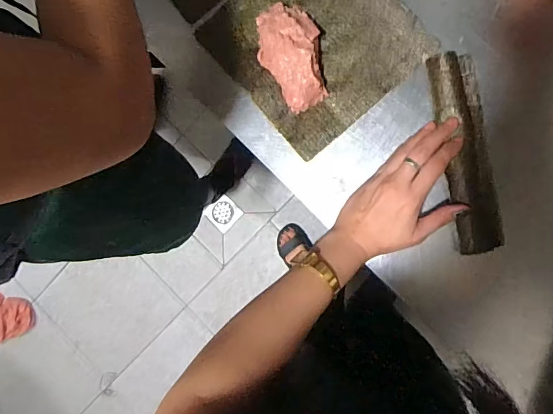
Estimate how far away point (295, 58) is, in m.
0.436
